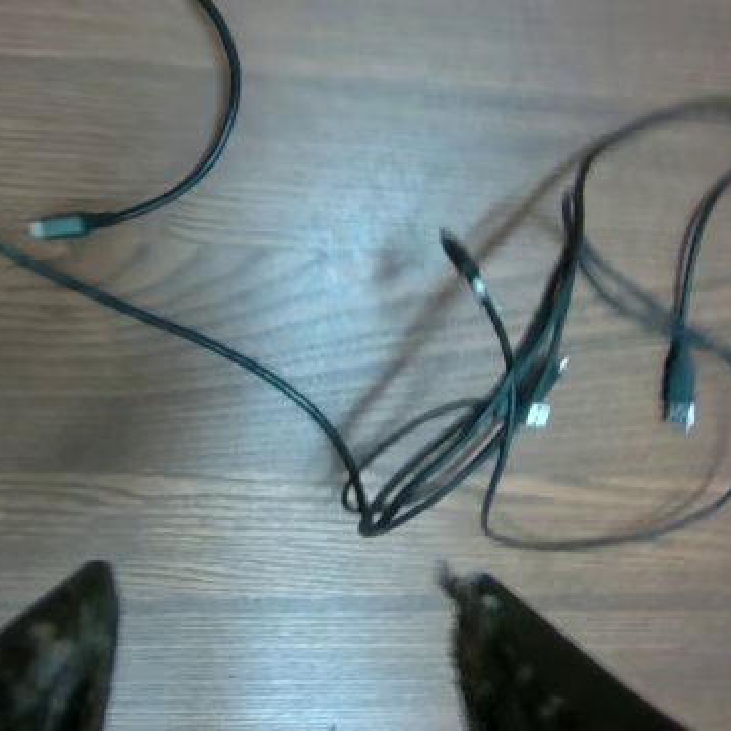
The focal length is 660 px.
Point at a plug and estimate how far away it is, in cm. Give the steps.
Location: (681, 364)
Opposite edges: (679, 340), (679, 425)
Apparent span = 425 - 340 = 85 px
Real span ≈ 5.0 cm
Distance = focal length × real span / apparent span = 660 × 5.0 / 85 = 38.8 cm
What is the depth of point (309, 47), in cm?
33.5
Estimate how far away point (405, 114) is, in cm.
34.5
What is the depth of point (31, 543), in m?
0.350
